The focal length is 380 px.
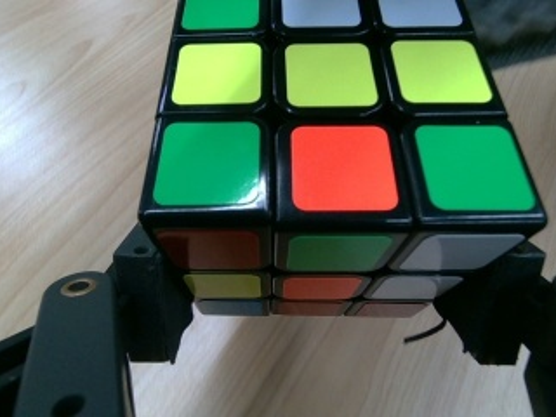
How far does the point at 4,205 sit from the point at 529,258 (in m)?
0.19

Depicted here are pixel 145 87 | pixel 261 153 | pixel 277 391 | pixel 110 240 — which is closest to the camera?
pixel 261 153

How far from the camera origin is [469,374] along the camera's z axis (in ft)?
0.44

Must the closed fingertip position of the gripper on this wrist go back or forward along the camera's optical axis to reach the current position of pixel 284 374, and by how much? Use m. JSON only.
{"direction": "forward", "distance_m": 0.020}

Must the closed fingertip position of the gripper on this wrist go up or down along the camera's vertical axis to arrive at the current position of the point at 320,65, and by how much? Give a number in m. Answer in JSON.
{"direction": "up", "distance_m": 0.026}

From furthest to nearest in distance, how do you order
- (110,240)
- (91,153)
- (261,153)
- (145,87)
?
1. (145,87)
2. (91,153)
3. (110,240)
4. (261,153)

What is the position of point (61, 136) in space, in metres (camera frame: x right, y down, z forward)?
(-0.111, -0.037, 0.191)

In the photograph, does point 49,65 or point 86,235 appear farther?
point 49,65

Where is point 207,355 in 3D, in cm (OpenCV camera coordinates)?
(-2.5, 5.3, 13.4)

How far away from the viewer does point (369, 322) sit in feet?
0.47

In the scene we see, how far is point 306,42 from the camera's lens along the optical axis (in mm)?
66

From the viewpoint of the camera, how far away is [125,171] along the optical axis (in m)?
0.18

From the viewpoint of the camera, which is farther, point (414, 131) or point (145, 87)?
point (145, 87)

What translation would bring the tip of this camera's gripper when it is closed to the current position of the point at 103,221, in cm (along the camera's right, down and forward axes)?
(-8.4, 0.4, 5.2)

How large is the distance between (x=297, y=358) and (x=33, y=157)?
6.20 inches

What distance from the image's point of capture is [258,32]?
67 mm

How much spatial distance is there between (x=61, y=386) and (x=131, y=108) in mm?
184

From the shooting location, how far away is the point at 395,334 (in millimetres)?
141

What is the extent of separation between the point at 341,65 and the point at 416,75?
0.039 ft

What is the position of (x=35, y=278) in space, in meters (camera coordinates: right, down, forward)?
(-0.097, 0.028, 0.147)

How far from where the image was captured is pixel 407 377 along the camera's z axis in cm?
13.3

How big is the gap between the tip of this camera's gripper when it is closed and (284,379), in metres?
0.06

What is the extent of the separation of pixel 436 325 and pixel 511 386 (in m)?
0.03

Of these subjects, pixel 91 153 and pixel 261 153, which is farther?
pixel 91 153

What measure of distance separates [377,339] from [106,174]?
140 millimetres

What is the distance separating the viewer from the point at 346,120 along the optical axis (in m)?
0.06

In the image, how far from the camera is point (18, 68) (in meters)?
0.22
